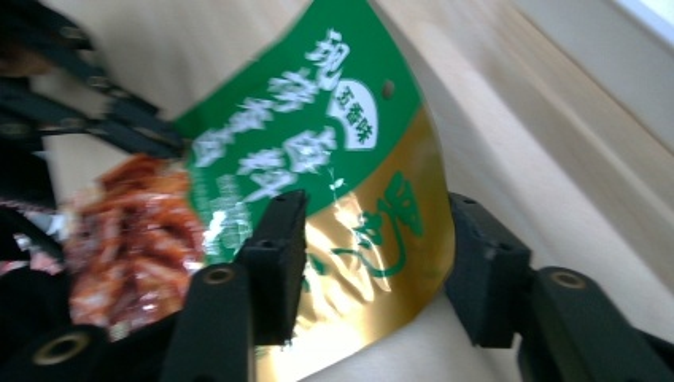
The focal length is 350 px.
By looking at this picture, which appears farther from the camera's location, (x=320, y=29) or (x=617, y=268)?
(x=320, y=29)

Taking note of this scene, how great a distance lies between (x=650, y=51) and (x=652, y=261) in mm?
77

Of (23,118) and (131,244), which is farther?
(131,244)

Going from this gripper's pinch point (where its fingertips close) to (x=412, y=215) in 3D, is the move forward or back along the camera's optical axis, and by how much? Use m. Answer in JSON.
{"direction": "forward", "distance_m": 0.023}

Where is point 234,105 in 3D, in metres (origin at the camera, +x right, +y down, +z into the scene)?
(-0.056, -0.046, 0.189)

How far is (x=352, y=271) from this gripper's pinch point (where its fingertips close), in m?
0.044

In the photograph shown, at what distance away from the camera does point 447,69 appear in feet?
0.519

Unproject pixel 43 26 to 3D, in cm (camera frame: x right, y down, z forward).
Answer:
(-13.9, -7.8, 16.3)

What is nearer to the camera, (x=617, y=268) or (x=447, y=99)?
(x=617, y=268)

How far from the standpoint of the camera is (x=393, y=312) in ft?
0.450

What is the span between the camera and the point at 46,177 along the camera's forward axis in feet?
1.283

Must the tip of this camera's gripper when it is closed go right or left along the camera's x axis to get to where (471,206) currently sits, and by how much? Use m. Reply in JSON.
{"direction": "right", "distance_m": 0.027}

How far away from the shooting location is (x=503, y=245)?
0.239 feet

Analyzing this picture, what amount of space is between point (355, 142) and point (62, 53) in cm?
14.8

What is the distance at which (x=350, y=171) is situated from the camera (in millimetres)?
154

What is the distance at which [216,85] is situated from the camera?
212mm

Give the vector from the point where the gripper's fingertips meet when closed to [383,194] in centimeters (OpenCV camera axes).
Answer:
(1.1, -0.5, 3.2)

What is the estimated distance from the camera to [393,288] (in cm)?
13.8

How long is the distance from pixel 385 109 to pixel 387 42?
0.104 ft

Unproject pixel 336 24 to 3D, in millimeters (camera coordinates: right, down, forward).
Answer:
(0, -82, 171)

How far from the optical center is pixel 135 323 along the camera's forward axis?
0.577ft

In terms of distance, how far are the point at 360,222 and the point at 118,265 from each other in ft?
0.457

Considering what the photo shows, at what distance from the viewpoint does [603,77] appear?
0.131 meters

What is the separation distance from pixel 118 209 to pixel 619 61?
0.252 meters

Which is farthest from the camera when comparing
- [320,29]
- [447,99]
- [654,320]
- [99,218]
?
[99,218]

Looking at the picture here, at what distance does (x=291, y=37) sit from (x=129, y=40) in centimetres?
15.2

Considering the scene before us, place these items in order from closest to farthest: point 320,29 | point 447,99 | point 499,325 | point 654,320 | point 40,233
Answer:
1. point 499,325
2. point 654,320
3. point 447,99
4. point 320,29
5. point 40,233
